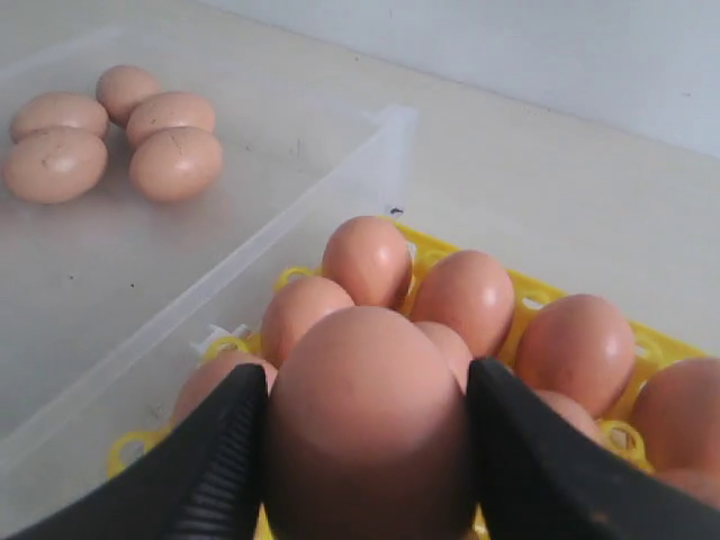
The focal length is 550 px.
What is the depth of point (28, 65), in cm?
35.5
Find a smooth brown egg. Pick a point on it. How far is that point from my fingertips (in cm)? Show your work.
Where the fingertips would meet: at (365, 403), depth ≈ 12.0 cm
Smooth brown egg: at (176, 163), depth ≈ 31.5 cm
Ahead = object depth - fingertip depth = 31.5 - 12.0 = 19.5 cm
Right of the fingertips ≈ -10.5 cm
Down from the fingertips ≈ -8.1 cm
Total distance = √(ahead² + right² + down²) = √(19.5² + (-10.5)² + (-8.1)²) = 23.6 cm
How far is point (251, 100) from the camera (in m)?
0.370
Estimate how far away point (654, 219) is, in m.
0.375
